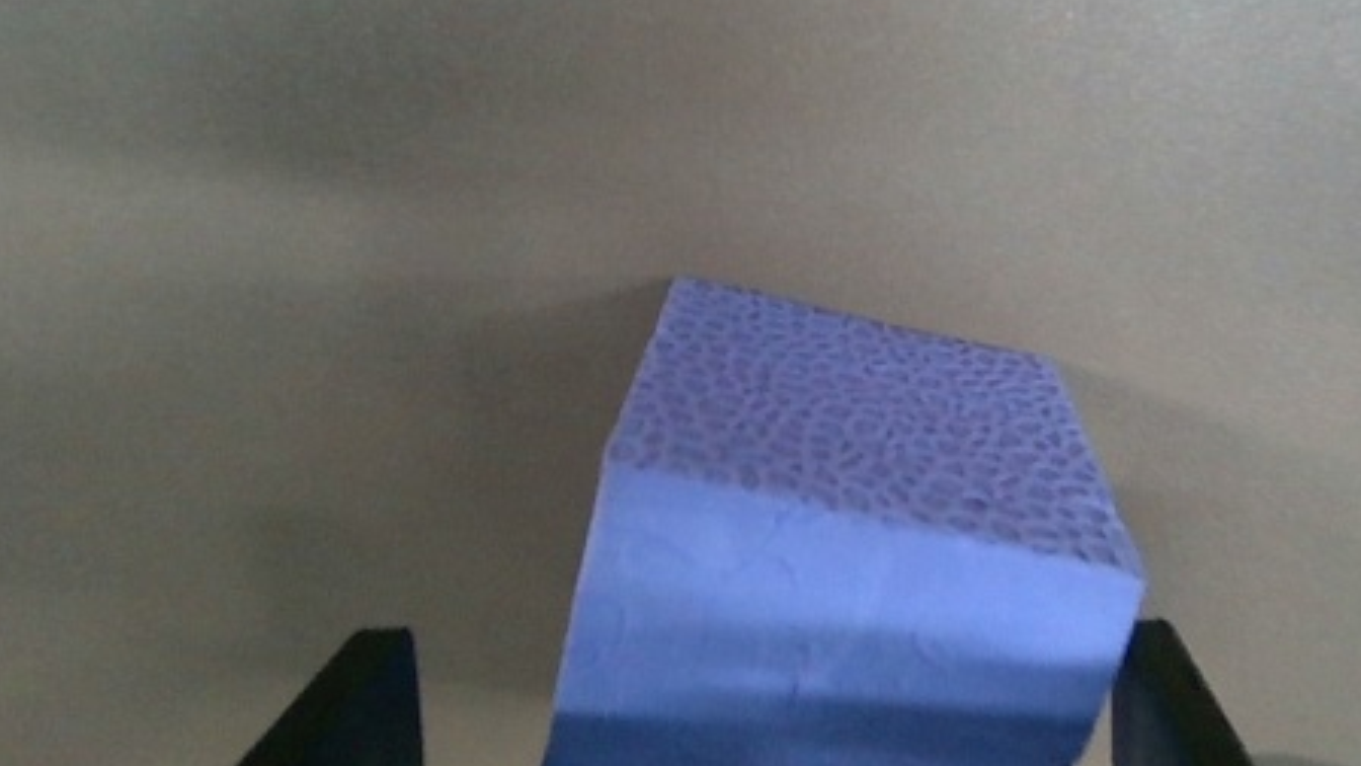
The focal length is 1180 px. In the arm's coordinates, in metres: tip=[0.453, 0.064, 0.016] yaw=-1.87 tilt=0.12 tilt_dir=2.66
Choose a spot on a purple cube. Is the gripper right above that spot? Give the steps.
Purple cube: at (839, 664)
Going straight down, the gripper lands at: (768, 639)
Error right in the picture ≈ 0.011 m
Error up in the picture ≈ 0.022 m, ignoring height (the point only appears below the landing spot because of the viewpoint)
Picture right, in the arm's axes = (cos(yaw), sin(yaw)) = (cos(-1.87), sin(-1.87)) = (-0.295, -0.956)
Picture up, in the arm's axes = (-sin(yaw), cos(yaw)) = (0.956, -0.295)
Move = error right × picture right + error up × picture up = 0.011 × (-0.295, -0.956) + 0.022 × (0.956, -0.295) = (0.018, -0.017) m
Goal = tip + move = (0.453, 0.064) + (0.018, -0.017) = (0.471, 0.047) m
Length of the move = √(0.018² + (-0.017)²) = 0.025 m
Lined up (within 0.02 m)? 0.025 ≥ 0.02, so no
